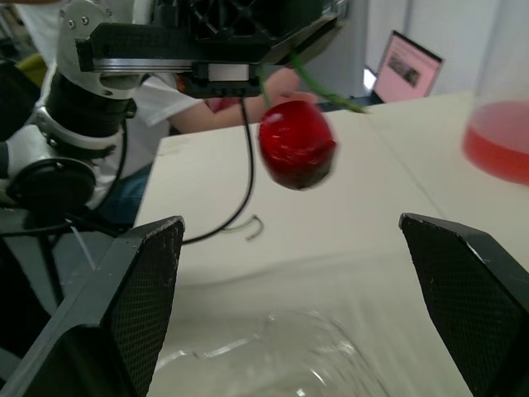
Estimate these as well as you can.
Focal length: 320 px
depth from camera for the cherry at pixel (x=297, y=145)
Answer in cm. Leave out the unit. 9.5
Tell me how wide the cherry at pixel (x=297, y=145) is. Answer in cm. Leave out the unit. 2.2
